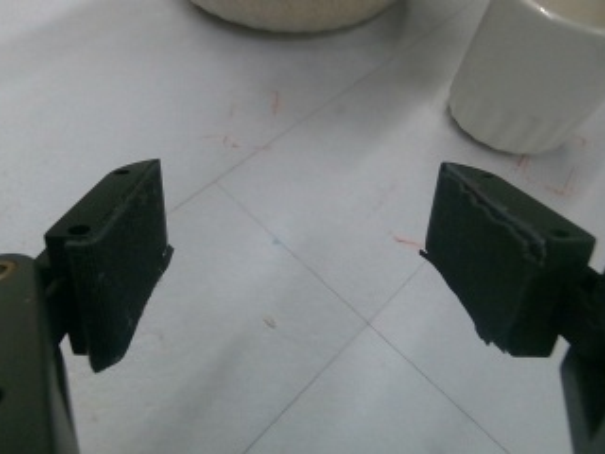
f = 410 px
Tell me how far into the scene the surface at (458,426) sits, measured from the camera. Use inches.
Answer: 5.7 inches
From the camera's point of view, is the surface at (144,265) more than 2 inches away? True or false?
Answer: true
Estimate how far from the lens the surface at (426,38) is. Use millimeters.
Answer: 257 millimeters
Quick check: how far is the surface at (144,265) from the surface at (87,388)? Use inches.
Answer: 3.0 inches
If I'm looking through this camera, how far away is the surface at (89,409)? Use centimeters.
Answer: 13.4 centimeters
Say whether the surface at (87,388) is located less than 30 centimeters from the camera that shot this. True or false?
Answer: true
